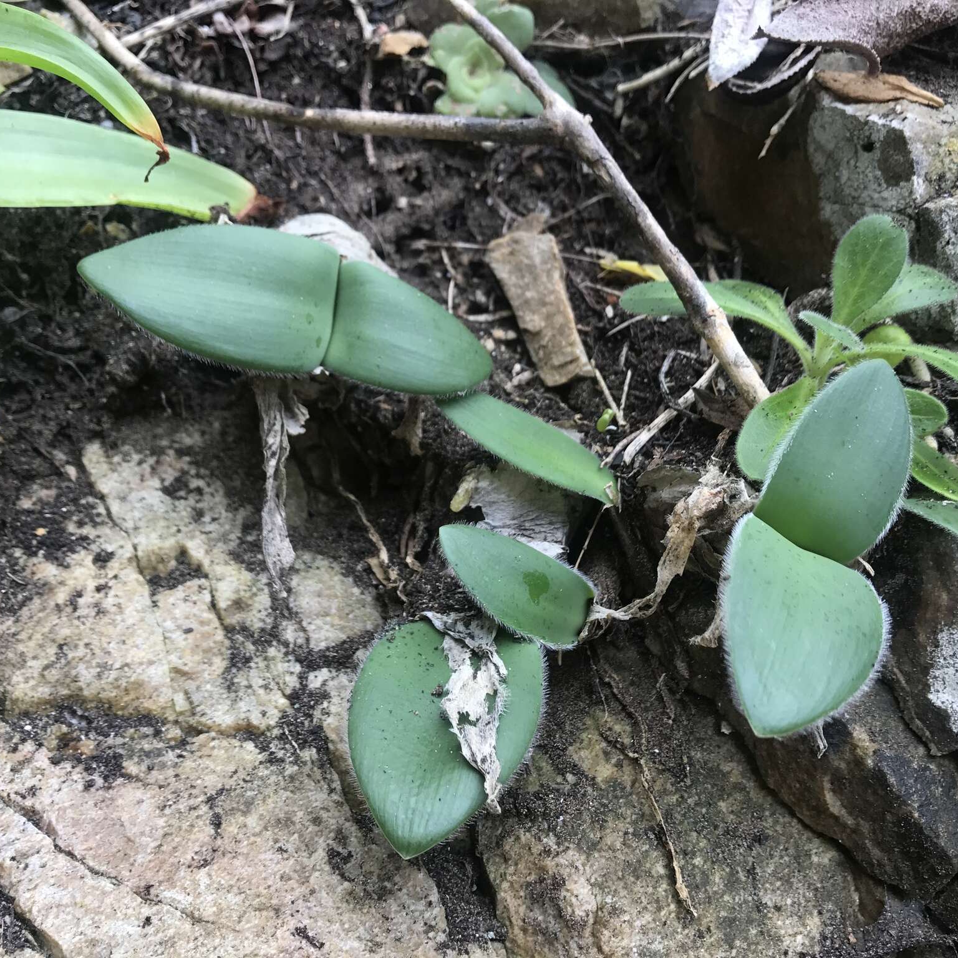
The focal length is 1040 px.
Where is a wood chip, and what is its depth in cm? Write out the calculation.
Position in the image: (875, 88)
Edge pixels: (817, 80), (944, 101)
Span in pixels = √((944 − 817)² + (101 − 80)²) = 129 px
Physical span ≈ 3.8 cm
Depth = focal length × physical span / span in pixels = 1040 × 3.8 / 129 = 30.6 cm
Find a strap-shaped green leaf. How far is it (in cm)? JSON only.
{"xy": [70, 166], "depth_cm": 29.0}
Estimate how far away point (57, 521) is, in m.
0.29
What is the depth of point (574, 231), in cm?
35.9
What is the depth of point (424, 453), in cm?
30.8
